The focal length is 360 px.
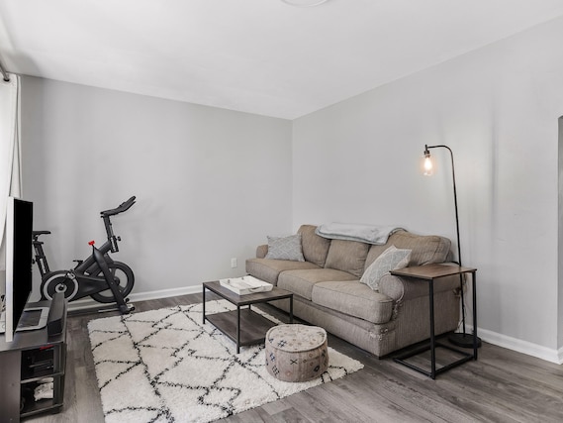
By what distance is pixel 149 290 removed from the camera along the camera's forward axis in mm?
4560

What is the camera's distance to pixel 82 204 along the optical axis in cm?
419

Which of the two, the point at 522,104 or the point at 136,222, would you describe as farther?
the point at 136,222

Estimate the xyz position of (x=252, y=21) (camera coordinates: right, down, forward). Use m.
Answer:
(-0.21, -1.43, 2.71)

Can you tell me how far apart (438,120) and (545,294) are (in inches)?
69.4

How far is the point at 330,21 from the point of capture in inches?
106

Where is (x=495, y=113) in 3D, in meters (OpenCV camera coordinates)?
(1.81, -0.83, 2.98)

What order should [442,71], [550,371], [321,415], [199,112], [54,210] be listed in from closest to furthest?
[321,415] < [550,371] < [442,71] < [54,210] < [199,112]

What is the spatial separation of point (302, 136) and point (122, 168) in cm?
256

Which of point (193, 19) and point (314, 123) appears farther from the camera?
point (314, 123)

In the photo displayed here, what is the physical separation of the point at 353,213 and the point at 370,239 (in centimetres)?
71

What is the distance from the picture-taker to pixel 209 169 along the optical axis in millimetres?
4965

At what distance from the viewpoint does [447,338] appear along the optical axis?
310cm

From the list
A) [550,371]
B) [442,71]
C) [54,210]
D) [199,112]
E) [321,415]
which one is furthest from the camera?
[199,112]

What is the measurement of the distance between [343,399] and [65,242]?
3.48 metres

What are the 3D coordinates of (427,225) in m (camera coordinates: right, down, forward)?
(1.46, 0.14, 3.53)

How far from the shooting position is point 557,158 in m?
2.61

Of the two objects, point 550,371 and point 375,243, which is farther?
point 375,243

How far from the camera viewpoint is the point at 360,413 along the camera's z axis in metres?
2.04

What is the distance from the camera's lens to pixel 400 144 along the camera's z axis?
12.5ft

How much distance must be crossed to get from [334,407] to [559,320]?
1.89 metres

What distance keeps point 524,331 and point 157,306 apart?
366 cm

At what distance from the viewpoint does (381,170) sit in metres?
4.05
